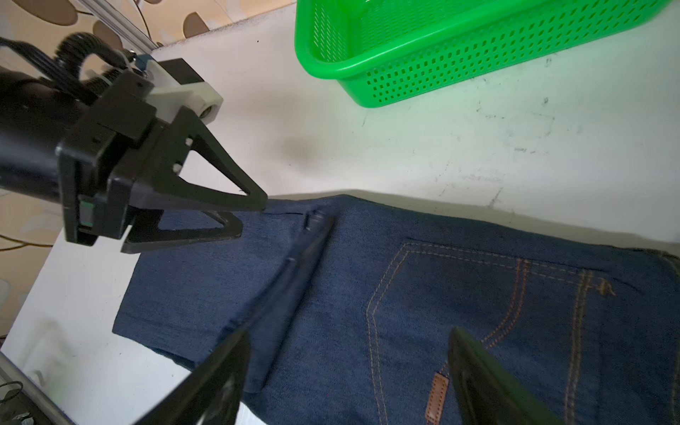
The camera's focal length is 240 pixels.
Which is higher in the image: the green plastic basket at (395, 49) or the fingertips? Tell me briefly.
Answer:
In the image, the green plastic basket at (395, 49) appears higher than the fingertips.
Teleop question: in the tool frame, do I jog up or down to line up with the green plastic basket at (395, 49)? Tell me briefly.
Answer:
It's up.
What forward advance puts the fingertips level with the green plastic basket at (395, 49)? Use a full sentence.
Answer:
Counting only the direction the gripper points, the green plastic basket at (395, 49) is ahead of the jaw tips by 168 mm.
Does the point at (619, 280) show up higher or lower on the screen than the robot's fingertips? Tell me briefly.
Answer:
In the photo, the point at (619, 280) appears higher than the robot's fingertips.
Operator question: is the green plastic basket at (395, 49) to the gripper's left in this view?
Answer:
no
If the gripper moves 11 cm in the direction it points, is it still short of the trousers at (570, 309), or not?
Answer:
no
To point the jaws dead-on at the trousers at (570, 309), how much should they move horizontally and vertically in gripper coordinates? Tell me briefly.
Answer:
Move the gripper 149 mm right and 40 mm down.
